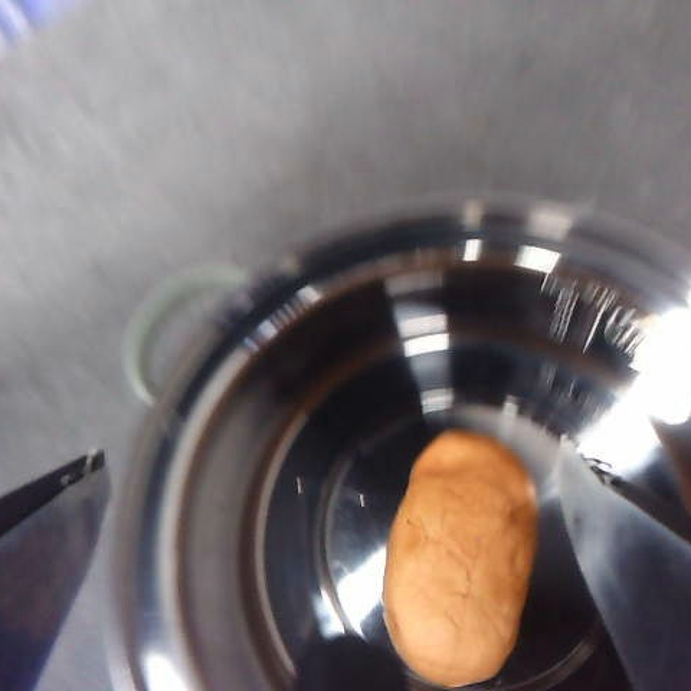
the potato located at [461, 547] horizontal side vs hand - right
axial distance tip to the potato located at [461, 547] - 71 mm
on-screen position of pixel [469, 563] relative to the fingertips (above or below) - below
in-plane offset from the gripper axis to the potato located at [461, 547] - right by 43 mm, then down by 77 mm
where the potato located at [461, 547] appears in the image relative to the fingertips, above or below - below
